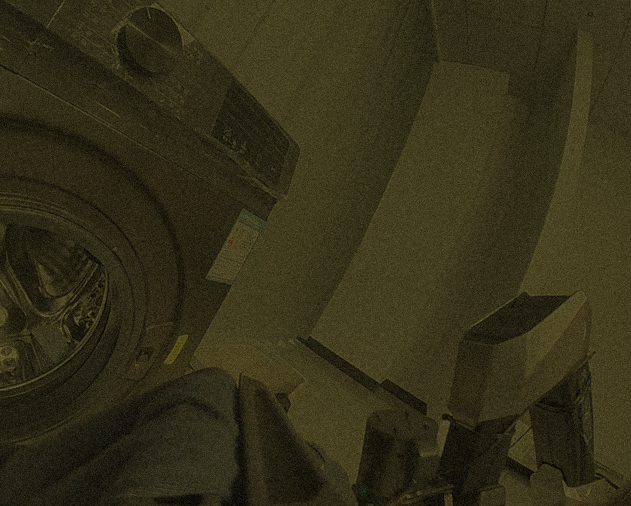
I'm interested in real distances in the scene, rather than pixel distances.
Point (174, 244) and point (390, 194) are 2.53 metres apart.
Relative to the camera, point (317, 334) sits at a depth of 2.66 metres.
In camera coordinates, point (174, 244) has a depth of 0.34 metres.
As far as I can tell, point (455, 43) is 2.51 metres from the camera.
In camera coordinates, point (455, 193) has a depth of 2.58 metres.
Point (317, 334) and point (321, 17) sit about 2.27 metres from each other.
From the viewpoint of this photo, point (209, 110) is 0.29 metres away.
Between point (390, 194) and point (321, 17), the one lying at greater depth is point (390, 194).
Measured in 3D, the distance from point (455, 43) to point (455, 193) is 1.41 metres.
